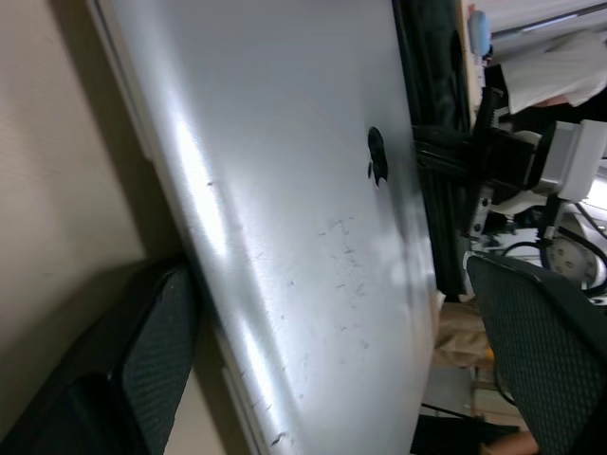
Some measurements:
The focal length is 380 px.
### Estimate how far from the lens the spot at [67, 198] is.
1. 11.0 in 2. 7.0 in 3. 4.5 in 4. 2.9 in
4

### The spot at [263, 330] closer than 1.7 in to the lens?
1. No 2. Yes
1

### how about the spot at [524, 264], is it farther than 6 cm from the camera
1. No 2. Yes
2

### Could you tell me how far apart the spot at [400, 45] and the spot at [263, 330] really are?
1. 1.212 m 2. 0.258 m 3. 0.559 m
2

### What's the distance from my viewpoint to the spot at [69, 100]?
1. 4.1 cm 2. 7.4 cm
2

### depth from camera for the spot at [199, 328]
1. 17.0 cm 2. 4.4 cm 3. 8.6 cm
3

